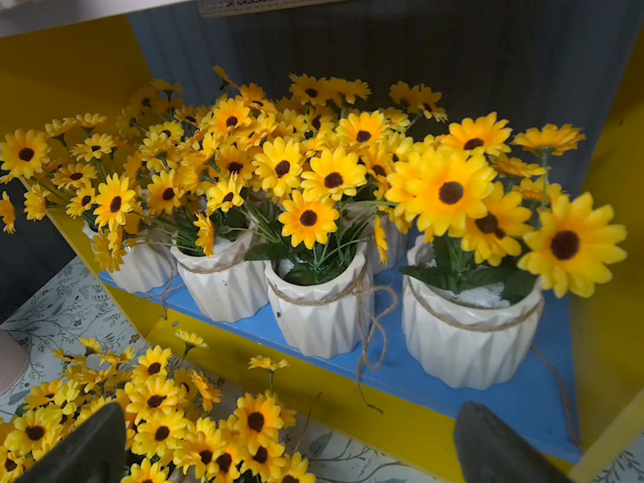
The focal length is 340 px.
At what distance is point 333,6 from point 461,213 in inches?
17.49

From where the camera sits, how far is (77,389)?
0.294 meters

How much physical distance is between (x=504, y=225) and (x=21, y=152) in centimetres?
36.4

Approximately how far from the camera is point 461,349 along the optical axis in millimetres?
242

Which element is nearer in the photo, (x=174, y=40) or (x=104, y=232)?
(x=104, y=232)

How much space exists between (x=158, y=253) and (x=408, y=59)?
0.419 meters

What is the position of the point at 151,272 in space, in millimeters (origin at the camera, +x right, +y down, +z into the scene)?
(-194, 33, 373)

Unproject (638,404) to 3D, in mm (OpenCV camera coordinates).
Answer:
(157, 76, 184)

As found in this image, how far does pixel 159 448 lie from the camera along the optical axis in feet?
0.839

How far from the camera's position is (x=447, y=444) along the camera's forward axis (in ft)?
1.096

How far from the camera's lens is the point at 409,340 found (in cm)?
28.4

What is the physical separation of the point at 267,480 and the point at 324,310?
0.117m

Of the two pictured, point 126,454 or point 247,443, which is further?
point 247,443

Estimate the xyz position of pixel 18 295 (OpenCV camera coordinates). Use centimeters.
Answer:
(-61.4, 10.2, 64.6)

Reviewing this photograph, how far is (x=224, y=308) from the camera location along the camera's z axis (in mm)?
327

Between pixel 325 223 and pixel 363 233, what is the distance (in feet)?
0.171

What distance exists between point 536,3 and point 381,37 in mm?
185

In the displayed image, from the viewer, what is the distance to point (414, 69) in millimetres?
500

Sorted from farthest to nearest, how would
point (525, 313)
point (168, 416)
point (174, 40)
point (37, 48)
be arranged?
point (174, 40) > point (37, 48) > point (168, 416) > point (525, 313)

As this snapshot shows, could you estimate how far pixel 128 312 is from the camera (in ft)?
1.559

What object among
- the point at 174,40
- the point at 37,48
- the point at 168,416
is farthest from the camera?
the point at 174,40

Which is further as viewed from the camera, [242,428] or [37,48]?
[37,48]

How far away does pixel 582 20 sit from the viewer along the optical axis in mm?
412
